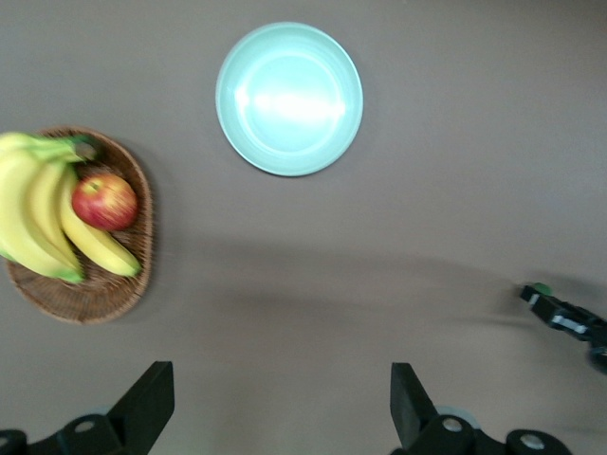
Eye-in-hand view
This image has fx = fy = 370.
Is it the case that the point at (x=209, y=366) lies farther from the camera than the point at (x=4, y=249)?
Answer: Yep
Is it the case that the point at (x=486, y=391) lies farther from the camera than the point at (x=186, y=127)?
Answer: Yep
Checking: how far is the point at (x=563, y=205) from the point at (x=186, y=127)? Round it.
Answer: Approximately 0.58 m.
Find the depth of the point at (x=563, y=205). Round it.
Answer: I'd estimate 0.56 m.
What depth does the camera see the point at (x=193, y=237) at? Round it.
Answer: It's about 0.55 m away.
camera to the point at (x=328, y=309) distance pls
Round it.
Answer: Its depth is about 0.58 m.
